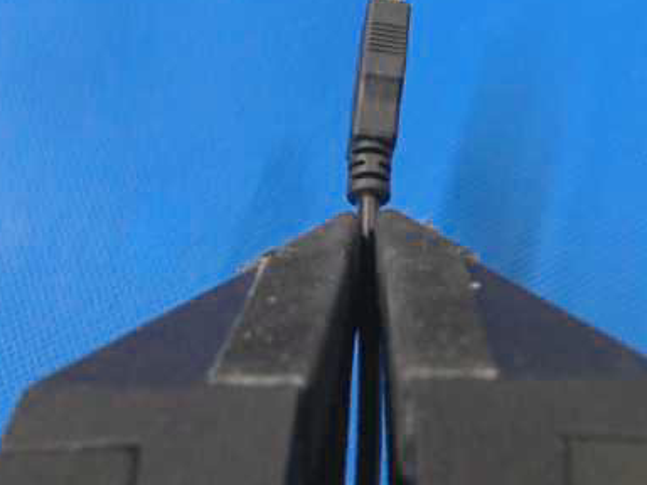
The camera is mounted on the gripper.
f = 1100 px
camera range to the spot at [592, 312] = 18.3 cm.
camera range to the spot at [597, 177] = 19.5 cm.
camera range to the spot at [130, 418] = 7.7 cm.
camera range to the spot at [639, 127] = 20.0 cm.
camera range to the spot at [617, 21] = 21.1 cm.
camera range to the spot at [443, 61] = 21.0 cm.
